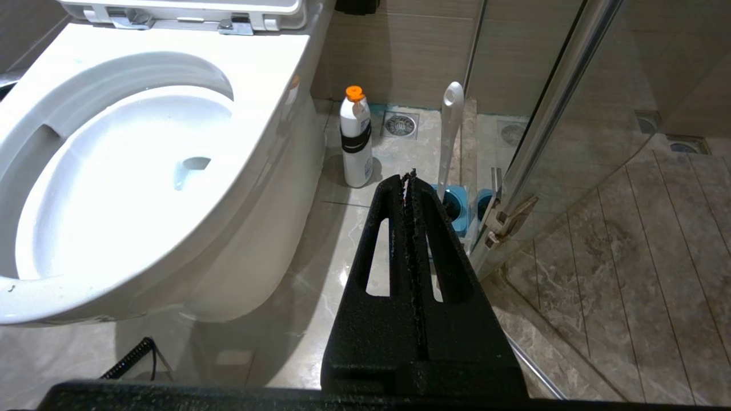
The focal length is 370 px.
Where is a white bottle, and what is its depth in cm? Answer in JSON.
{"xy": [356, 136], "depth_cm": 77.4}
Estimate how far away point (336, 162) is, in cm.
97.7
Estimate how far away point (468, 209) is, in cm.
66.5
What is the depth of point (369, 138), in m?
0.815
